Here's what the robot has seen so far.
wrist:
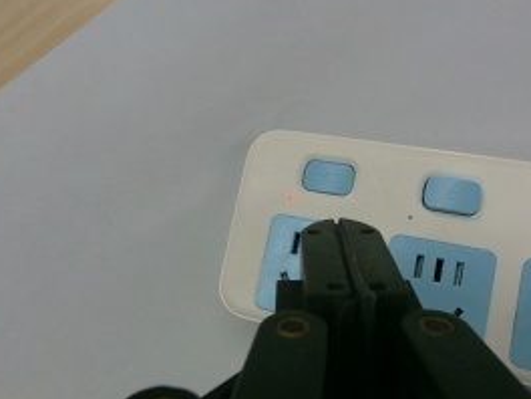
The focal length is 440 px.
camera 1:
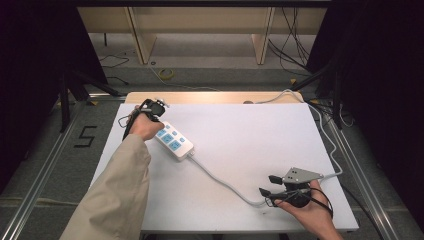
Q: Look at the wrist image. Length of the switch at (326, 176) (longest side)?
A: 1.9 centimetres
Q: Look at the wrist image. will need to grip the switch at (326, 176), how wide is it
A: 1.2 centimetres
